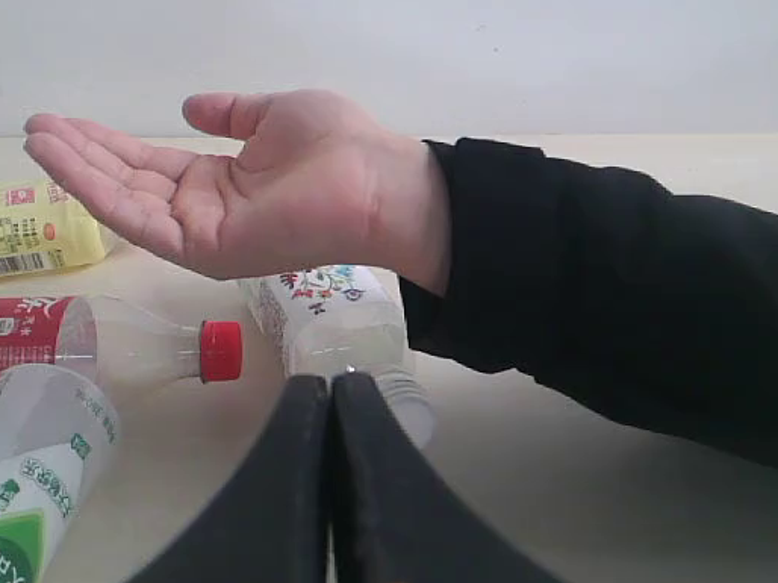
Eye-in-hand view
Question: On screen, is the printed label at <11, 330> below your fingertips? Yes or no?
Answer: no

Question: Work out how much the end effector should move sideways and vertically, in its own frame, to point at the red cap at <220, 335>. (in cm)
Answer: left by 4.8 centimeters and down by 10.4 centimeters

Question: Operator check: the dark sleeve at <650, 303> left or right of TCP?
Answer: right

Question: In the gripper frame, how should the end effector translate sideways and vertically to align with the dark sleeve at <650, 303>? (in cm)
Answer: right by 10.7 centimeters and down by 3.6 centimeters

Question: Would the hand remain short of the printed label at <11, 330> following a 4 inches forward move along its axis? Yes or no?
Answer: yes

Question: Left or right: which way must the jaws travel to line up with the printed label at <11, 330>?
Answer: left

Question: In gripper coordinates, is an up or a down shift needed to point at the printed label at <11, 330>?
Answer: down

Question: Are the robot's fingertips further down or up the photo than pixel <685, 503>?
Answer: up

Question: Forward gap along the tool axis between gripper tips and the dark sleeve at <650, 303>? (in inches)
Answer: 4.6 inches

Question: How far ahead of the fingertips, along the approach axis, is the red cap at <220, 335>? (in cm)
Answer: 21.9 centimeters

